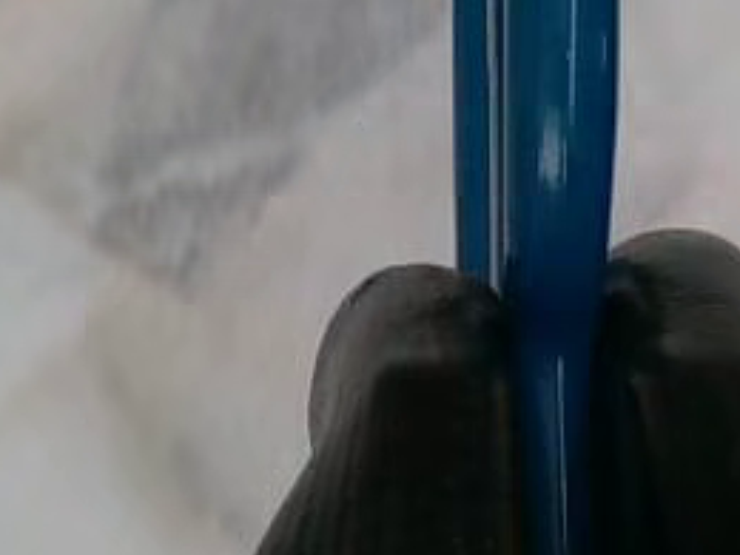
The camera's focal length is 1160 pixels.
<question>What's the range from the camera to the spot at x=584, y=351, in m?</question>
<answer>0.081 m</answer>
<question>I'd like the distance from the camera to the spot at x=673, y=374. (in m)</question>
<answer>0.070 m</answer>
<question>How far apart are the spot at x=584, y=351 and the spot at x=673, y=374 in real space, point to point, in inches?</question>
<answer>0.4 in</answer>
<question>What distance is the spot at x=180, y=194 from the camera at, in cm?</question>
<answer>70.8 cm</answer>
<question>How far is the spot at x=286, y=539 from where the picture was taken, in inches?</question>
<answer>2.6 in</answer>
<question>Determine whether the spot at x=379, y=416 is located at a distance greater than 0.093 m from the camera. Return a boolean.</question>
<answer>false</answer>
